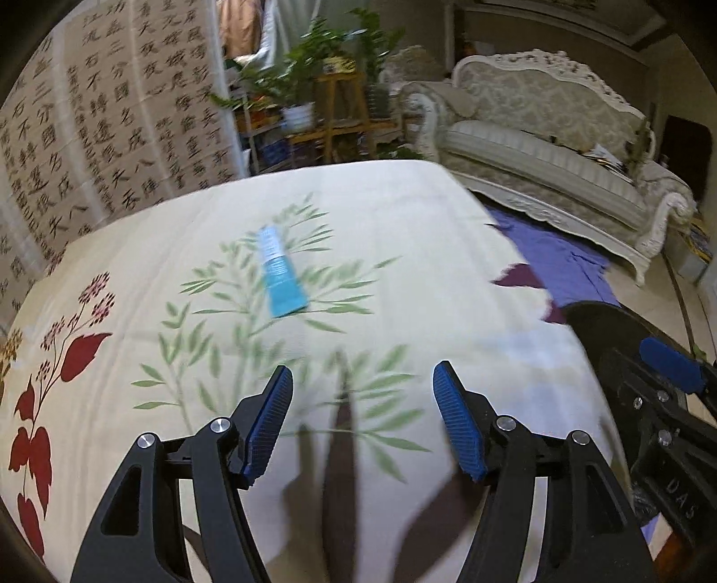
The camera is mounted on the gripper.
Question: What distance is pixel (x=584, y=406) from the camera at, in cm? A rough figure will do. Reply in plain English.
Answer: Around 11cm.

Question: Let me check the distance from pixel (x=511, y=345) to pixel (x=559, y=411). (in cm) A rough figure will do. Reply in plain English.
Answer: About 5cm, straight-line.

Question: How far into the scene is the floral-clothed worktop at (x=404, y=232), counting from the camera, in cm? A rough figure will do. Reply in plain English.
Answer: Looks like 23cm.

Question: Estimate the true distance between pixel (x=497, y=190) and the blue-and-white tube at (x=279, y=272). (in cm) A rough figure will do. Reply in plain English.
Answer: Just about 155cm.

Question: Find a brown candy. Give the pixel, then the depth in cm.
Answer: I can't answer that: there isn't a brown candy in the photo.

